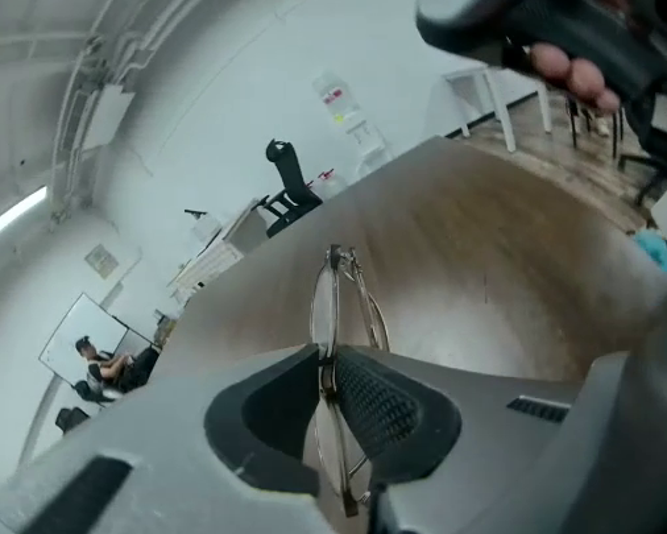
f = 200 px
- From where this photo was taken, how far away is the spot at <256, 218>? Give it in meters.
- 2.388m from the camera.
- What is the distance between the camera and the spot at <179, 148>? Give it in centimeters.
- The spot at <179, 148> sits about 182.7cm away.
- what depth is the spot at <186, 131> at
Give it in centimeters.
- Roughly 170.5cm.
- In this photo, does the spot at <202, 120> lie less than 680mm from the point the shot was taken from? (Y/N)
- N.
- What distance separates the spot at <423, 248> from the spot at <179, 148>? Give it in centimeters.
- 293.3cm or so.
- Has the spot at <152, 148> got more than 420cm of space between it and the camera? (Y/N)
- N.
